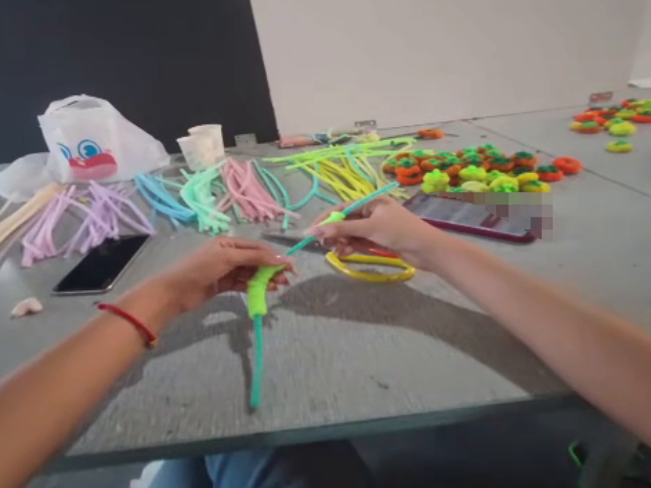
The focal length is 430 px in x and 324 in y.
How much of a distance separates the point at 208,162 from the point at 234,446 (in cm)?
67.7

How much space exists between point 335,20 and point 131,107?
0.506 m

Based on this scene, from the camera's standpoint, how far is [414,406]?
1.116ft

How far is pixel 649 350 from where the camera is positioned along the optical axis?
30.4 centimetres

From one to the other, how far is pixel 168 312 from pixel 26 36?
838mm

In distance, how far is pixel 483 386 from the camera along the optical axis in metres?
0.351

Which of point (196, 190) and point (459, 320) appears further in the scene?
point (196, 190)

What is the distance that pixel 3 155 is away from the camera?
0.948 m

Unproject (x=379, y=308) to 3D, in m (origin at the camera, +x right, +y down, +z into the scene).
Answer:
(0.048, 0.076, 0.435)

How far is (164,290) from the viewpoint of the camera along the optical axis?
0.371 metres

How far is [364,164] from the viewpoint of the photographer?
777 mm

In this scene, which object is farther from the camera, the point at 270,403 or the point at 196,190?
the point at 196,190

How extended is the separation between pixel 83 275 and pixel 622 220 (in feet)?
2.169

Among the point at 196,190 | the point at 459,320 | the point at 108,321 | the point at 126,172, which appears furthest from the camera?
the point at 126,172

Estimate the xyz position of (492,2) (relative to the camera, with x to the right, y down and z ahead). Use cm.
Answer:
(35.1, -66.4, 83.6)

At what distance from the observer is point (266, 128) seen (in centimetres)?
99.9

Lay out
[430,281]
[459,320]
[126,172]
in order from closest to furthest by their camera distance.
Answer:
[459,320], [430,281], [126,172]

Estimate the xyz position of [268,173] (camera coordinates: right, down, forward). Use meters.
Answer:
(-0.107, -0.172, 0.777)

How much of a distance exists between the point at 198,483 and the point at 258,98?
863 millimetres

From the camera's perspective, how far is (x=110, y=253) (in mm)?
583

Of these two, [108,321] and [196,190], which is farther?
[196,190]

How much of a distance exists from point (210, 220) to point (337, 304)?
0.267 metres

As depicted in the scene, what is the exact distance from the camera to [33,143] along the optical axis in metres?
0.918
